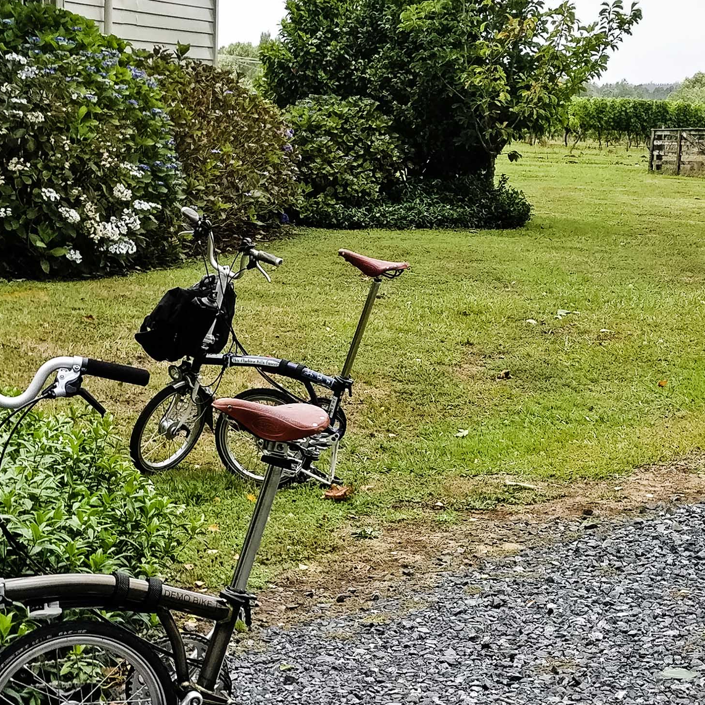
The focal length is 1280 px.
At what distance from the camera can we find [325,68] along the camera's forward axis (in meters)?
20.2

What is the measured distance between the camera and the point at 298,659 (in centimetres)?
439

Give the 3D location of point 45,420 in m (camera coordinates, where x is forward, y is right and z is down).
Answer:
(5.15, -1.24, 0.27)

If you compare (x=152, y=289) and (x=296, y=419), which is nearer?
(x=296, y=419)

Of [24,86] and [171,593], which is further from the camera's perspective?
[24,86]

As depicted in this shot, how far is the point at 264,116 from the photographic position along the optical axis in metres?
16.6

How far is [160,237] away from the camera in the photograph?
12770mm

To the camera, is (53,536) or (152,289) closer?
(53,536)

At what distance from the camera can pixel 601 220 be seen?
20.4 metres

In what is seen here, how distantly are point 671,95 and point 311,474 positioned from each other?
65.4m

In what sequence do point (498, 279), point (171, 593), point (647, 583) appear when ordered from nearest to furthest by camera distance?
point (171, 593) < point (647, 583) < point (498, 279)

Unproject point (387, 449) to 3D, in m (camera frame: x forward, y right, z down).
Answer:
(7.26, 0.20, 0.55)

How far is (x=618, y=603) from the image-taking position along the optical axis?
5.03 meters

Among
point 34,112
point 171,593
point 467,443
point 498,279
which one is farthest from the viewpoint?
point 498,279

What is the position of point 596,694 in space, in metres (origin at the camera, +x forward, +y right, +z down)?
(4.18, 0.80, 1.12)

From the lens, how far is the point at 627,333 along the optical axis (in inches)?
431

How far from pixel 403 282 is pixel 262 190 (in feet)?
9.86

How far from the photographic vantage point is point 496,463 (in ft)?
23.1

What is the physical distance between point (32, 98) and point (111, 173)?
0.96 meters

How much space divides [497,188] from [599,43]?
249 cm

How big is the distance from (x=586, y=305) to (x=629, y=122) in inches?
1250

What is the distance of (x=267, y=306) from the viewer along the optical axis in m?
11.4

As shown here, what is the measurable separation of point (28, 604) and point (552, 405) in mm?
5701
